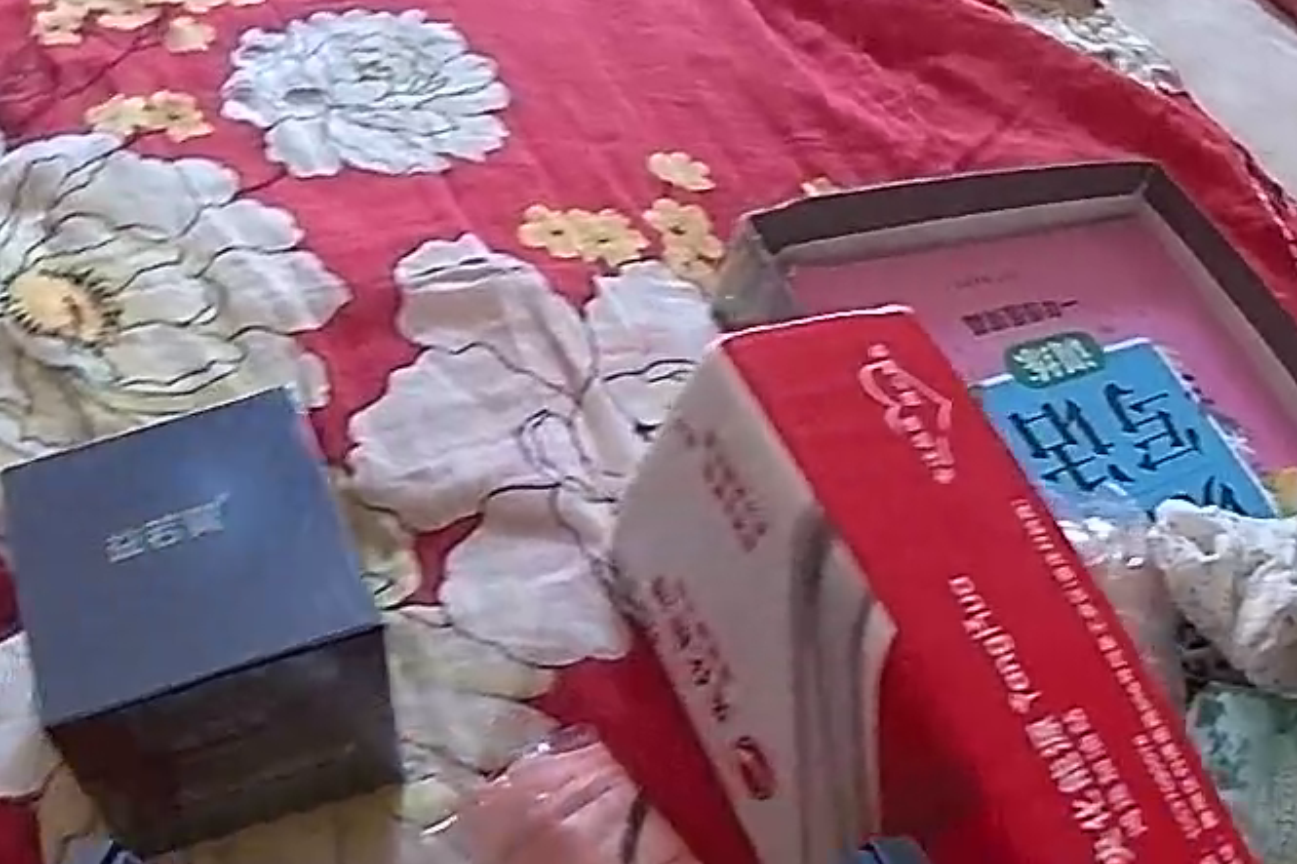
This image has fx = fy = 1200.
Ignore everything else; how wide is the dark box? No need to be exact. Reply in plain English.
=> About 7 centimeters across.
depth from camera for the dark box
No need to be exact. Reply in plain English.
=> Its depth is about 24 centimeters.
I want to know how far the white scrunchie is from the camera. No need to be exact. Reply in plain English.
=> 25 centimeters or so.
